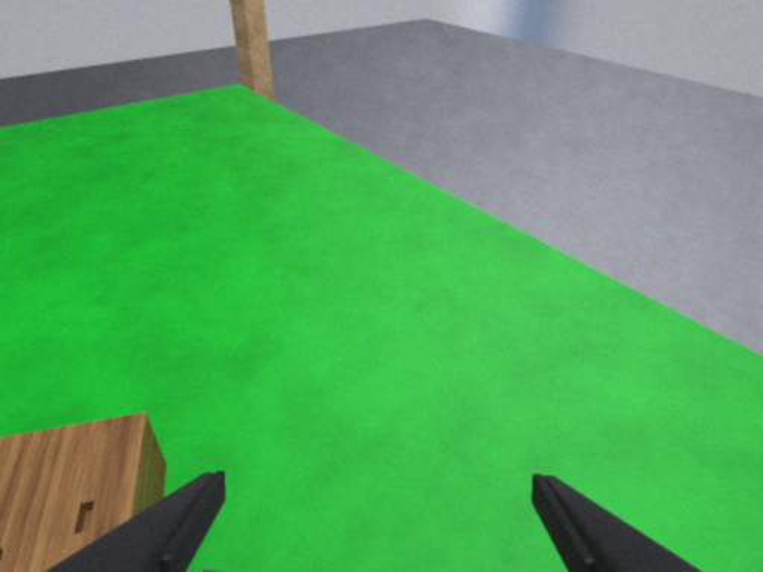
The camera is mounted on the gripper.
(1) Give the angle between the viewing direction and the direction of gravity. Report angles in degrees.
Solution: 53
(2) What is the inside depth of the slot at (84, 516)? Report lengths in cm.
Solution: 0.8
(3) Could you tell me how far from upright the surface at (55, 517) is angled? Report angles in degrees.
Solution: 90
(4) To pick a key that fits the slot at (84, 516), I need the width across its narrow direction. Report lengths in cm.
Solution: 0.6
